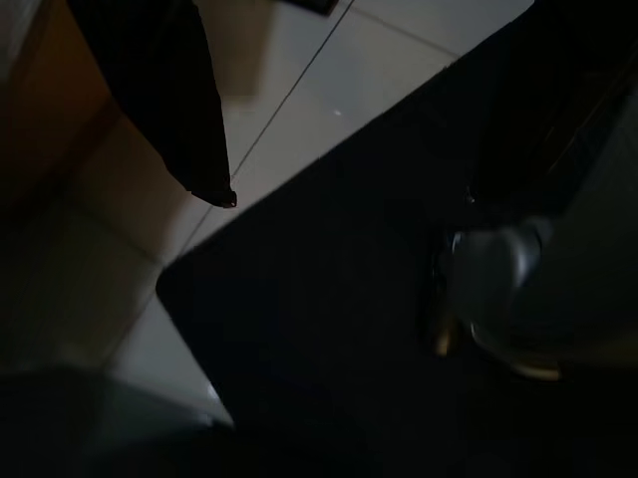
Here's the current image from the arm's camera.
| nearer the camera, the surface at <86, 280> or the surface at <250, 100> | the surface at <250, 100> |
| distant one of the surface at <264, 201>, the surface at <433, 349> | the surface at <264, 201> |
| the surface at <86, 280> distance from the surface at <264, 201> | 0.427 meters |
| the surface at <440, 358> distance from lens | 0.575 meters |
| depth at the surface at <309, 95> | 0.660 meters |
